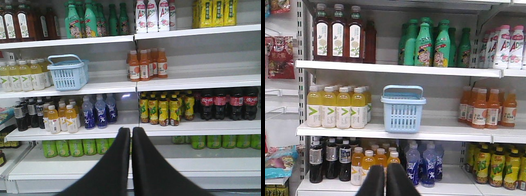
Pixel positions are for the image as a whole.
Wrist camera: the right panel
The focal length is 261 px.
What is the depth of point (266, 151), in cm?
149.3
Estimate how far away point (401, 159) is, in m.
1.374
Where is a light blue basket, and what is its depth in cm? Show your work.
Position in the image: (403, 108)
Opposite edges: (383, 109), (422, 109)
Size in the image = 422 − 383 = 39 px
Actual size ≈ 16.5 cm
Depth = focal length × actual size / size in the image = 261 × 16.5 / 39 = 110.4 cm
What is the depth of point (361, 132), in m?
1.158
